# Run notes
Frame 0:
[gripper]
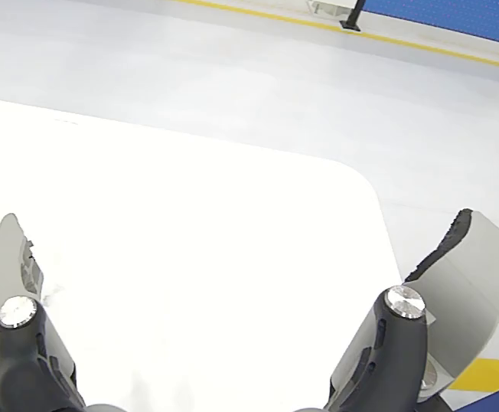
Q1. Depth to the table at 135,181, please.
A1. 0.37 m.

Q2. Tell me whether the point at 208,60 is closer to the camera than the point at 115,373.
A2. Nope.

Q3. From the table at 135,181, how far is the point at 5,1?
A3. 2.39 m.

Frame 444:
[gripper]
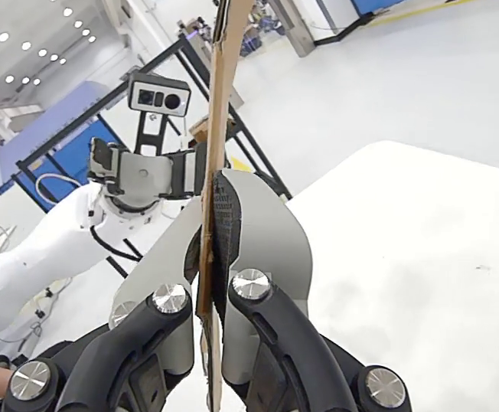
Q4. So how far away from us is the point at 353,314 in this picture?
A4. 0.45 m.

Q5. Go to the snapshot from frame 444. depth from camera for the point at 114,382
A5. 0.07 m.

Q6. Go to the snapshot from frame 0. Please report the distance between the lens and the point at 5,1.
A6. 1.97 m.

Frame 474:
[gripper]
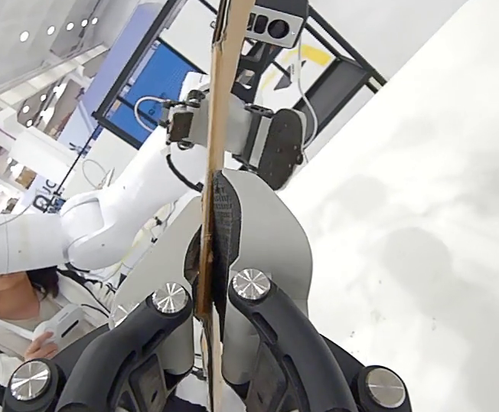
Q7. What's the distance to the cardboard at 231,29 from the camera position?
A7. 0.11 m.

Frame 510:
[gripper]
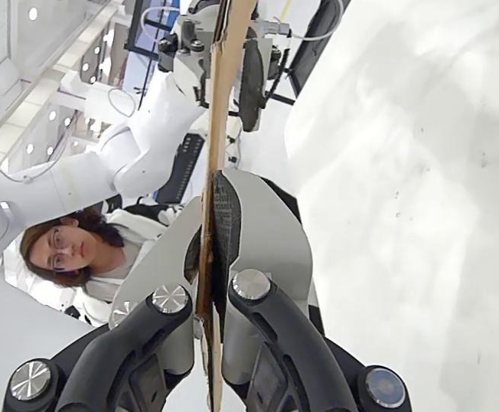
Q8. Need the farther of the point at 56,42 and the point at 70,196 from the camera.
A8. The point at 56,42.

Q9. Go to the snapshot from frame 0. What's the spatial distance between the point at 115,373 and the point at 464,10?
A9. 3.22 m.

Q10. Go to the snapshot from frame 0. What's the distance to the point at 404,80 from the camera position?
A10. 2.31 m.

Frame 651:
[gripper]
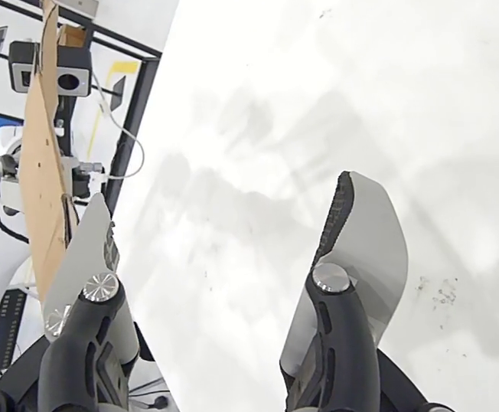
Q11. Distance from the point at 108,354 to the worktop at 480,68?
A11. 0.26 m.

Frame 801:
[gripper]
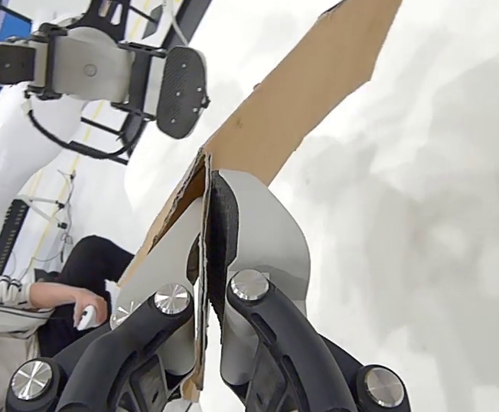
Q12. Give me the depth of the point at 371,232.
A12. 0.28 m.

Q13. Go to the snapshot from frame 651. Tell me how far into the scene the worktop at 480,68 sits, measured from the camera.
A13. 0.23 m.

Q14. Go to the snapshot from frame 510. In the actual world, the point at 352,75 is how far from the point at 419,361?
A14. 0.39 m.

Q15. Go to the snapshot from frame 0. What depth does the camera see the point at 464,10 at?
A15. 2.58 m.

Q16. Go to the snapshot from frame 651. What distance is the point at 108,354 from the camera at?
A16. 0.08 m.

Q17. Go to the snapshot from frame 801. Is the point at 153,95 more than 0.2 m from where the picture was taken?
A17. Yep.

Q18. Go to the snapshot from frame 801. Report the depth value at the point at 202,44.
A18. 0.61 m.

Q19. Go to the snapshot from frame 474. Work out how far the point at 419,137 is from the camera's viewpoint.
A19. 0.50 m.

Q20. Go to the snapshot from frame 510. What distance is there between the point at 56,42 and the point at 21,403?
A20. 5.97 m.

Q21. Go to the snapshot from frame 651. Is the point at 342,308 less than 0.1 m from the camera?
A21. Yep.

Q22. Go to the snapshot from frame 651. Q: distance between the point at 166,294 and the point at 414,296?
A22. 0.38 m.

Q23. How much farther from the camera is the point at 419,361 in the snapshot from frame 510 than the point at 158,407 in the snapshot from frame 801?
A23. 0.22 m.

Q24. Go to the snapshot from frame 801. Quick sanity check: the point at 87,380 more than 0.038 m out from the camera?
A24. Yep.

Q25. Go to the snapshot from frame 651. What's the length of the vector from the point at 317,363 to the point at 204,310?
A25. 0.38 m.

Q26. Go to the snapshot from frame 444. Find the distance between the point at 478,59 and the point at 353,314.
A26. 2.24 m.

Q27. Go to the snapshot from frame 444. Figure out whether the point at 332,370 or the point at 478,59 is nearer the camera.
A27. The point at 332,370.

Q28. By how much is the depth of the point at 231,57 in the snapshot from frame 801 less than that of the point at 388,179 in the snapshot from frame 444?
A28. 0.09 m.

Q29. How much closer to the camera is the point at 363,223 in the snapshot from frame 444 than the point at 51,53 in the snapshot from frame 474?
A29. 4.50 m.

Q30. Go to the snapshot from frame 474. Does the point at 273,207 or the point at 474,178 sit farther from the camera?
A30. The point at 474,178.

